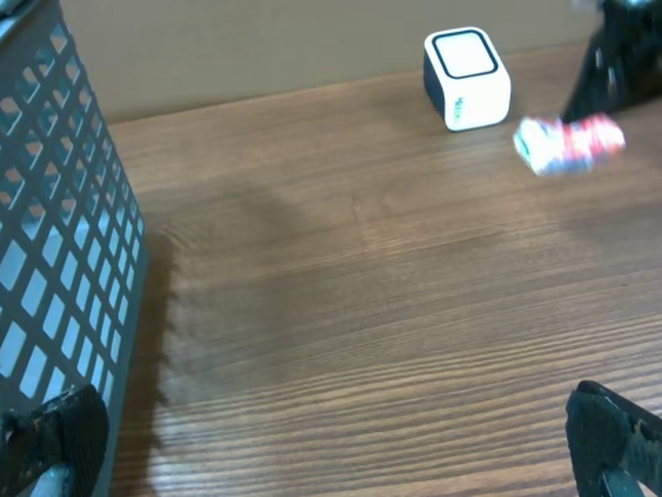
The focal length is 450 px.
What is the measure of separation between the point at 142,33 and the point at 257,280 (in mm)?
418

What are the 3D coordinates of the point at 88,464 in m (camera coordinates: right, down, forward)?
(-0.047, 0.042, 0.087)

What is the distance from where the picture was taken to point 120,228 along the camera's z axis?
391 millimetres

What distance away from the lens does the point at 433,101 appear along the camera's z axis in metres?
0.618

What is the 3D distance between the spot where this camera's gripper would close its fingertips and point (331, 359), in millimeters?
293

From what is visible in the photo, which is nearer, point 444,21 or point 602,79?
point 602,79

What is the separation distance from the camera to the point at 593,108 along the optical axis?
1.218 ft

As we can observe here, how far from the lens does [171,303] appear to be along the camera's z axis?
1.452ft

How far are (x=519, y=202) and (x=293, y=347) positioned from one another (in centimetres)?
29.2

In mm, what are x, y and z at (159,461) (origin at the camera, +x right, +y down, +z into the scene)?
(-130, 161, 339)

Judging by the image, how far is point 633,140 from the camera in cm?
54.2

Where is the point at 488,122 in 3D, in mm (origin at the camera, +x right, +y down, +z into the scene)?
(209, -167, 585)

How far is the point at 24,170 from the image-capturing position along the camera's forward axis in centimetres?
25.6

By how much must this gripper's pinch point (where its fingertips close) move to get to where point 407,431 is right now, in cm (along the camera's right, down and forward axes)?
(5.6, 10.3, 23.9)

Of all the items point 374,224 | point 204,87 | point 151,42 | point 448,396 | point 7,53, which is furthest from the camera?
point 204,87

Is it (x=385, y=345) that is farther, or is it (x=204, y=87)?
(x=204, y=87)

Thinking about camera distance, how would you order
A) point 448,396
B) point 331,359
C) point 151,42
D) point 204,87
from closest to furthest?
1. point 448,396
2. point 331,359
3. point 151,42
4. point 204,87

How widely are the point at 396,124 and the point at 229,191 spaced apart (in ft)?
0.804

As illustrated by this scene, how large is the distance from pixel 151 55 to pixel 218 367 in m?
0.487

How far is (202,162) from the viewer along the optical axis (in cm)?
60.2

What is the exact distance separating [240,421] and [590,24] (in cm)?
79.2

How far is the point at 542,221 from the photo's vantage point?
464 millimetres

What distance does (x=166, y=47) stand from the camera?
642mm

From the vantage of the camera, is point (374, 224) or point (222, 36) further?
point (222, 36)

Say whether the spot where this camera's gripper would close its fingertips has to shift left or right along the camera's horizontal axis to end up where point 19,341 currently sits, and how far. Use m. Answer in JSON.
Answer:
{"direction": "left", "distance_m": 0.163}

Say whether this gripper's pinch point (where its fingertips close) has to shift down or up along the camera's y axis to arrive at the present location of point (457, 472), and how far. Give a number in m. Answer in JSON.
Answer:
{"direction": "down", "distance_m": 0.123}

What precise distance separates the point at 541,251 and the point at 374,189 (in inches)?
7.67
